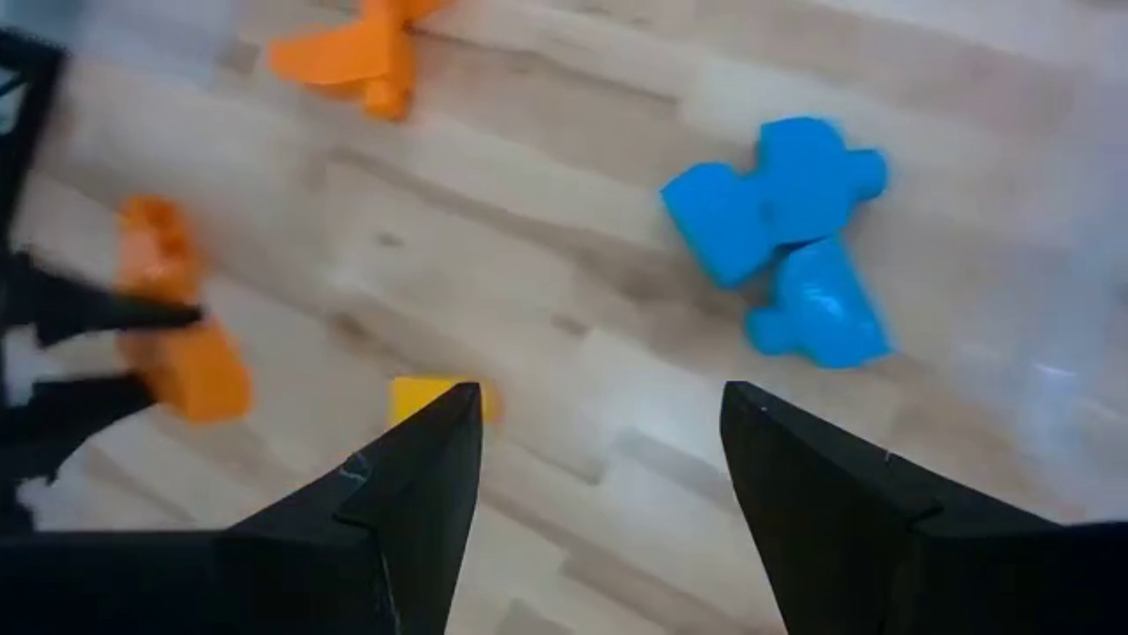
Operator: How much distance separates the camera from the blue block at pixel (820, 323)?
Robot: Roughly 11.2 inches from the viewpoint.
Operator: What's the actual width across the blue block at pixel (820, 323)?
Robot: 2.3 inches wide.
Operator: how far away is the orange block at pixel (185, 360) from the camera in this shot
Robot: Estimated at 11.7 inches.
